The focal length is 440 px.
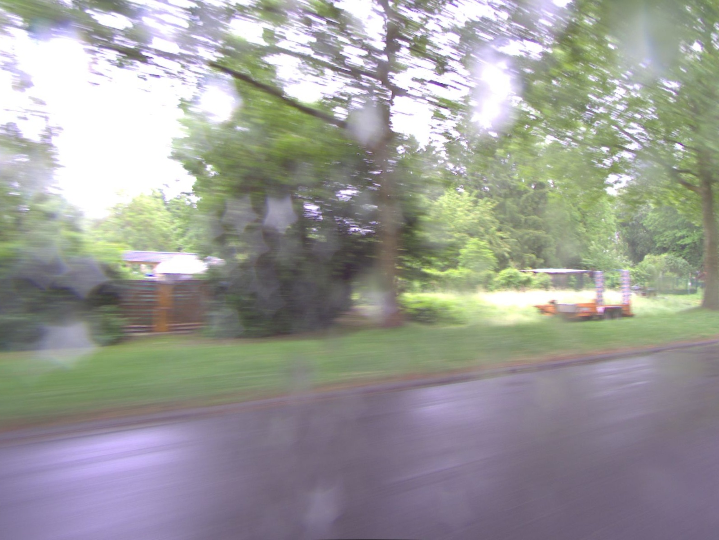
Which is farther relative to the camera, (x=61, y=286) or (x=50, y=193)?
(x=50, y=193)

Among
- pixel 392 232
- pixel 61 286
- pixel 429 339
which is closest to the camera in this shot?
pixel 429 339

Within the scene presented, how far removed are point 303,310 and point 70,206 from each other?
59.1 ft

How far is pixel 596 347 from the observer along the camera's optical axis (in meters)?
8.23

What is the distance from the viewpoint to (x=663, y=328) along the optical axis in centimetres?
1009

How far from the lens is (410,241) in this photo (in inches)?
702

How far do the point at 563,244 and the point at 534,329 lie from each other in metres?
51.5

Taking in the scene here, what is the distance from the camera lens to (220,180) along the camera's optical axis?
1678 centimetres

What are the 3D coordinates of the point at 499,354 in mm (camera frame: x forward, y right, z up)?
(7096, 2258, -1319)

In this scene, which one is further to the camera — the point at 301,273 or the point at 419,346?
the point at 301,273

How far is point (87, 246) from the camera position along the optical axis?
1602 centimetres

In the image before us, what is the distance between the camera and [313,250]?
17175mm

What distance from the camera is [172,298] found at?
1749cm

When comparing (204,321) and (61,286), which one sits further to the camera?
(204,321)

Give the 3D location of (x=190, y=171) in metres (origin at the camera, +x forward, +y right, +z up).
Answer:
(18.60, -7.02, 3.94)

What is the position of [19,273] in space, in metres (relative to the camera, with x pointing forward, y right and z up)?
(14.31, -10.78, -0.11)

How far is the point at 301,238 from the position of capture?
55.1ft

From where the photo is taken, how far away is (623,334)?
357 inches

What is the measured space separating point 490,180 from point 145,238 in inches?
1564

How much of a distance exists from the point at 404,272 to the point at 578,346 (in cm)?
1211

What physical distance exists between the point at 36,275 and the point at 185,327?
5.06 meters

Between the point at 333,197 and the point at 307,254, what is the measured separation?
3880 millimetres

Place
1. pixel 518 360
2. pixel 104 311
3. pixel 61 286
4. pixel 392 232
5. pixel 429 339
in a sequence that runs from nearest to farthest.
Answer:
1. pixel 518 360
2. pixel 429 339
3. pixel 392 232
4. pixel 61 286
5. pixel 104 311
